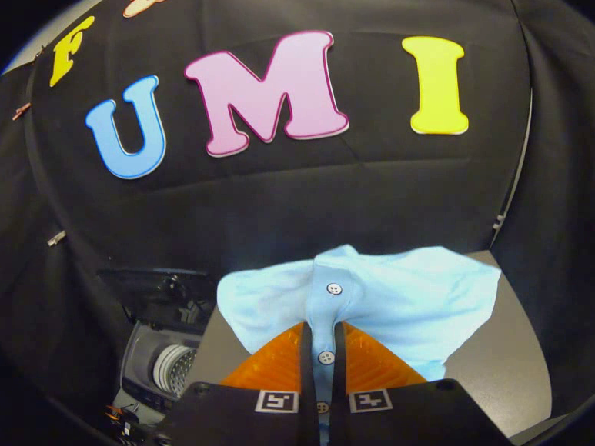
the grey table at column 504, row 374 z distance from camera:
0.126 m.
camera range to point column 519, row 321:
0.165 m.
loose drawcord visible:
No.
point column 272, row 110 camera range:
0.527 m.
